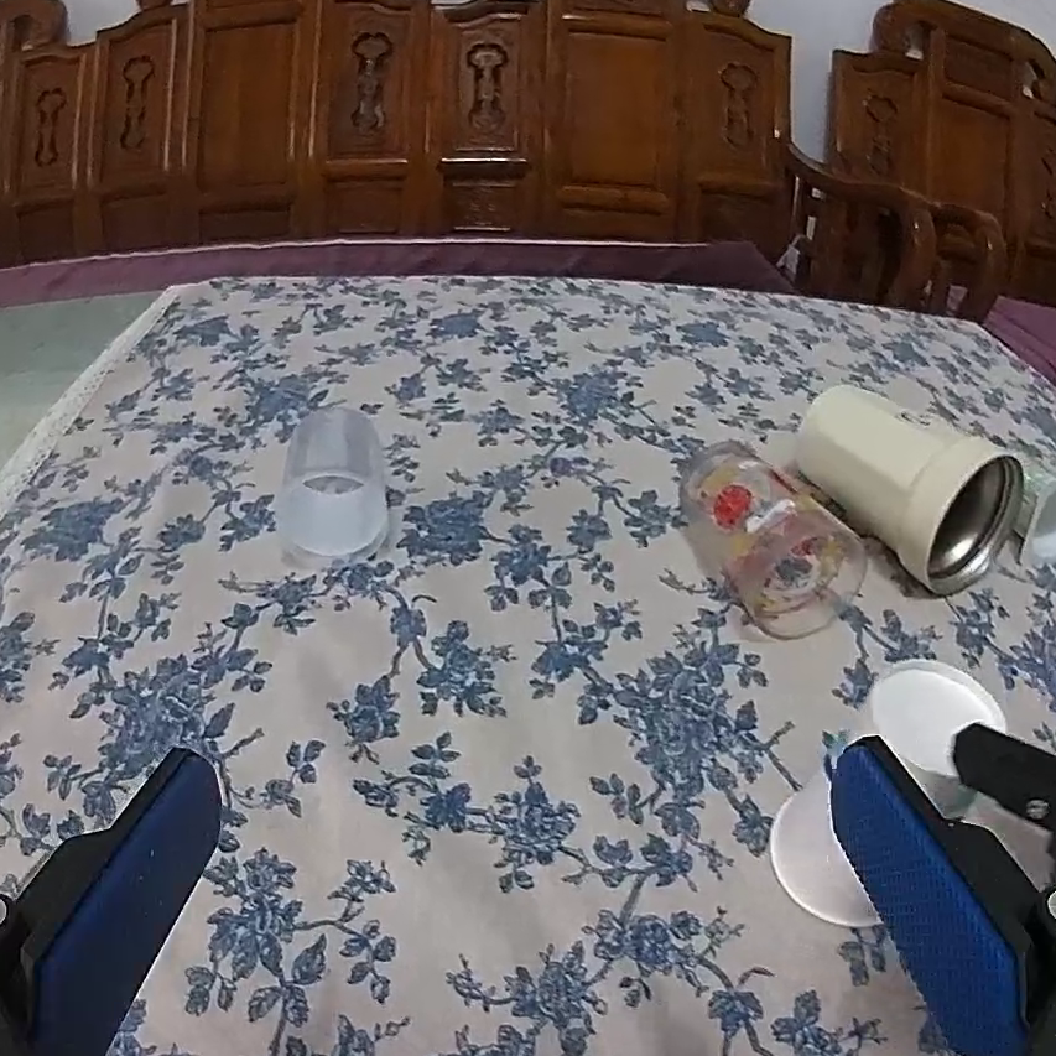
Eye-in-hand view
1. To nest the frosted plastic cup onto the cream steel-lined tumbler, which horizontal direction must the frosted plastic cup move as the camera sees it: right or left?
right
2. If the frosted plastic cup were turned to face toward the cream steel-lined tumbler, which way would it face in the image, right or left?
right
